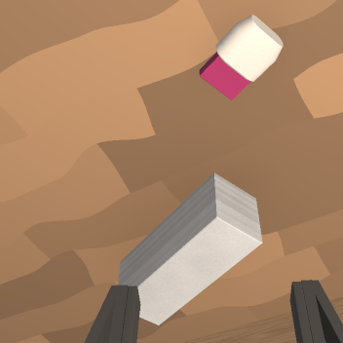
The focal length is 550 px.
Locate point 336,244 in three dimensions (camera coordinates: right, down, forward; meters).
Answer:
(0.088, 0.039, 0.285)

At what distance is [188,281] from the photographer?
0.26 m

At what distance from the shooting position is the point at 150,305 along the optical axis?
0.27 metres

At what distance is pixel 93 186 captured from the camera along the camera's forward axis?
0.861ft

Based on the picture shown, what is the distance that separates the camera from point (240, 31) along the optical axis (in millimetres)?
200

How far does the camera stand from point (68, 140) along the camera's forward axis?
9.67 inches

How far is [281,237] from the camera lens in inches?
11.13

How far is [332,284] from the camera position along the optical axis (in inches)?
12.07

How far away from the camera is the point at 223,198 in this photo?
0.805ft

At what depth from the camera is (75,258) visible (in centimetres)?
29.5
